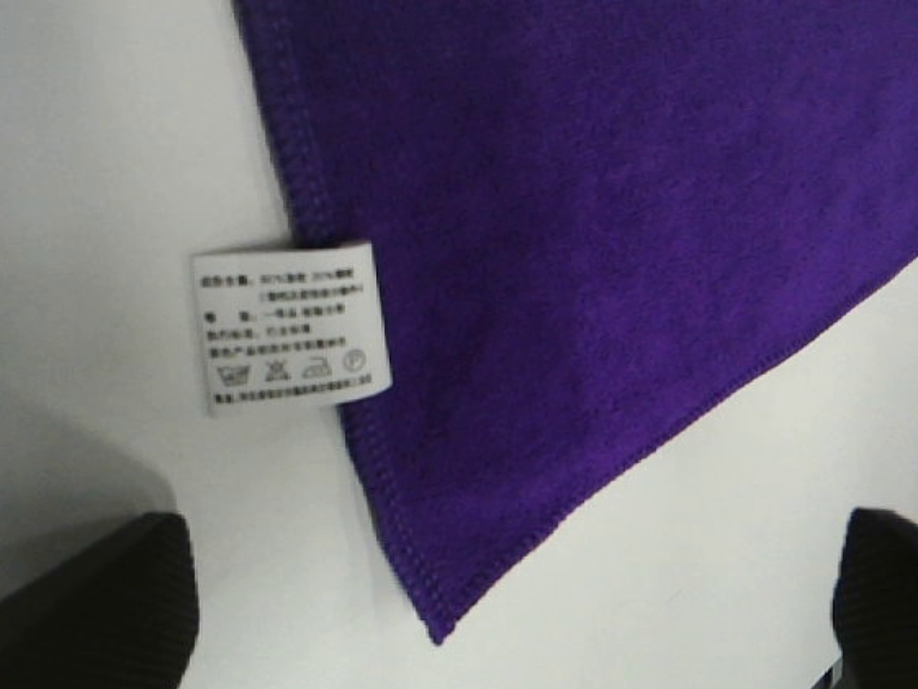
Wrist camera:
**Question:** With respect to the gripper, is the towel near [619, 203] located on the left or on the right? Tell me briefly.
**Answer:** Should be right.

**Question:** How far forward along the gripper's axis does the towel near [619, 203] sit relative to the gripper's fingertips? (Unit: cm) Tell me briefly.
**Answer:** The towel near [619, 203] is 7.3 cm ahead.

